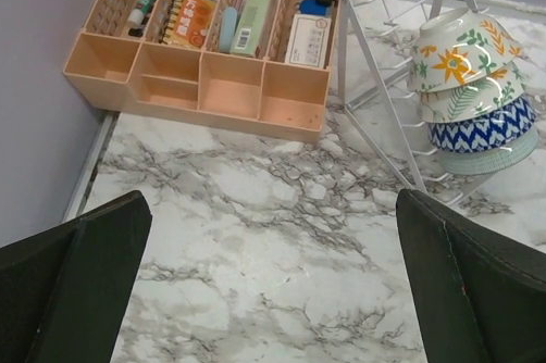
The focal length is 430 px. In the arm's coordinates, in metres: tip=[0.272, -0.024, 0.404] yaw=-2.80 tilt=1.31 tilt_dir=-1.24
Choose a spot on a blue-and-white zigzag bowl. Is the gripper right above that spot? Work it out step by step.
Blue-and-white zigzag bowl: at (493, 129)
Going straight down, the gripper lands at: (278, 299)
Error right in the image ≈ 0.221 m
Error up in the image ≈ 0.150 m
Image right, in the arm's axes = (cos(yaw), sin(yaw)) = (cos(-2.80), sin(-2.80)) = (-0.942, -0.335)
Image up, in the arm's axes = (-sin(yaw), cos(yaw)) = (0.335, -0.942)
Move = error right * image right + error up * image up = 0.221 * (-0.942, -0.335) + 0.150 * (0.335, -0.942) = (-0.158, -0.215) m
Goal = tip + move = (0.272, -0.024) + (-0.158, -0.215) = (0.114, -0.239) m
Distance to move = sqrt((-0.158)^2 + (-0.215)^2) = 0.267 m
Lined up (within 0.02 m)? 0.267 >= 0.02, so no
